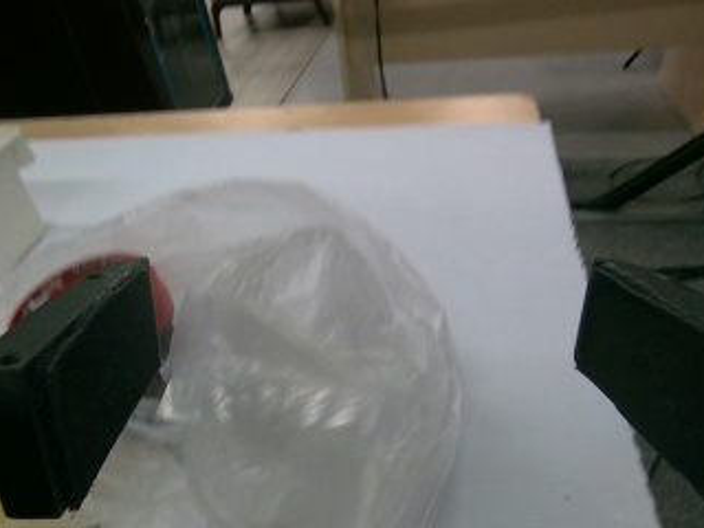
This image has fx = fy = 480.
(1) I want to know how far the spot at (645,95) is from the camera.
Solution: 1.829 m
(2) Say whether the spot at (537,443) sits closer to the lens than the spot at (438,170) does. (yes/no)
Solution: Yes
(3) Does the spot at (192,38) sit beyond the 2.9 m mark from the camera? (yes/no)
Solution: No
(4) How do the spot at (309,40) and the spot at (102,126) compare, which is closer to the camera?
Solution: The spot at (102,126)
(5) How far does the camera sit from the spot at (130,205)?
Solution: 0.400 m
